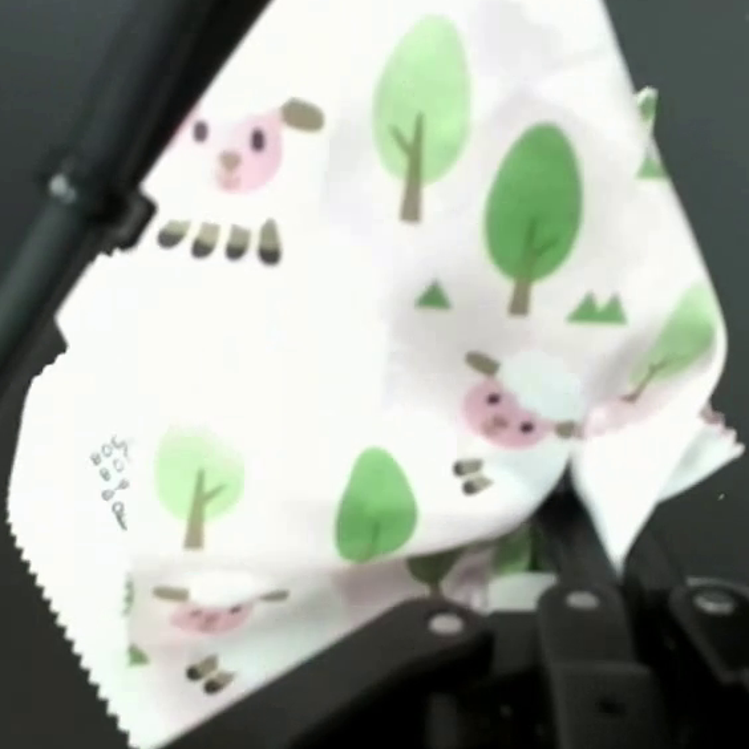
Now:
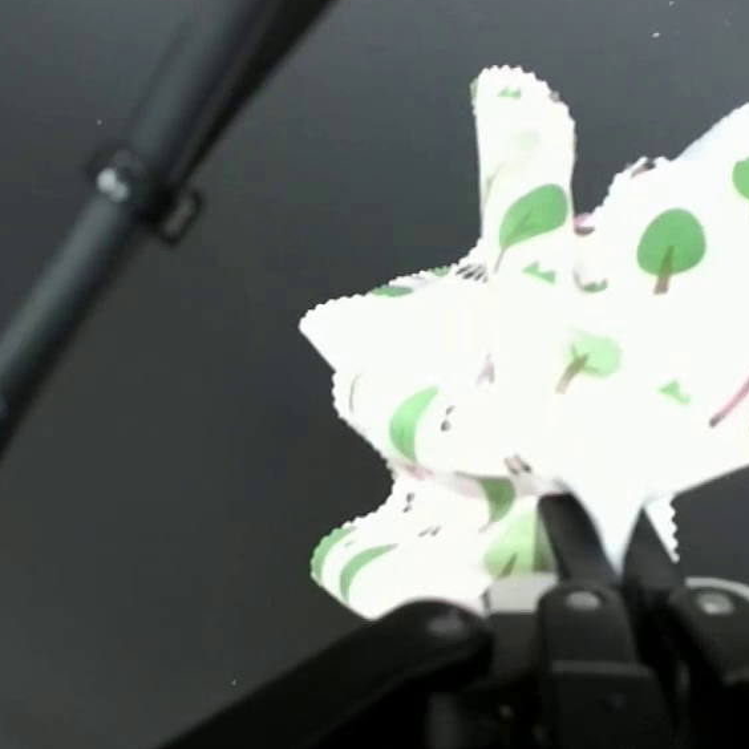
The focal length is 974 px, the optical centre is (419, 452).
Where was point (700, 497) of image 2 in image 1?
hidden
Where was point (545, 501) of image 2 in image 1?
moved
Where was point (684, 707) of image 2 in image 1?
on the gripper
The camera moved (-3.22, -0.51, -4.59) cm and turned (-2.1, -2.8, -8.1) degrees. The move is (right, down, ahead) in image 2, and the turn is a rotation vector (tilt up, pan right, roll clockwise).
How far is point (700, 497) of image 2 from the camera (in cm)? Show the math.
In image 1: hidden, so can't triangulate
Estimated depth ≈ 45.1 cm
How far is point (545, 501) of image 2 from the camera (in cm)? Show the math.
In image 1: it moved, so can't triangulate
Estimated depth ≈ 16.6 cm
